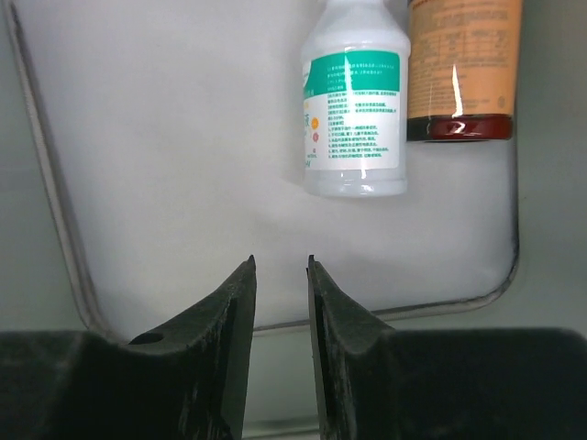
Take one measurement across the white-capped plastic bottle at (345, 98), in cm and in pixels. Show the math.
Actual size ≈ 4.2 cm
Endpoints: (304, 98), (406, 98)
Apparent size = 406 - 304 = 102 px
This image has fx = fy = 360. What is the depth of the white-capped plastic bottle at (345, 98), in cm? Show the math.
Depth = focal length * actual size / apparent size = 360 * 4.2 / 102 = 14.8 cm
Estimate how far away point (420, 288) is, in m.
0.197
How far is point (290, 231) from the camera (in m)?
0.193
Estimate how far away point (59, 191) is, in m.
0.186
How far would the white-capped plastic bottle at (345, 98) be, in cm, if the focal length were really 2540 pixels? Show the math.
Depth = focal length * actual size / apparent size = 2540 * 4.2 / 102 = 104.6 cm
